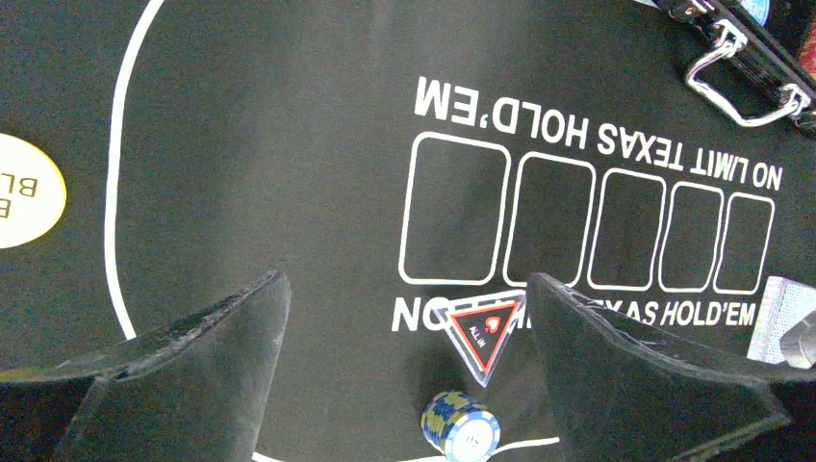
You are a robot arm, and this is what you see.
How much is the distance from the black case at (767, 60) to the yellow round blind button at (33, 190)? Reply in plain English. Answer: The black case at (767, 60) and the yellow round blind button at (33, 190) sit about 47.3 cm from each other.
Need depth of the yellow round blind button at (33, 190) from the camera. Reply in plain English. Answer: The range from the camera to the yellow round blind button at (33, 190) is 18.2 cm.
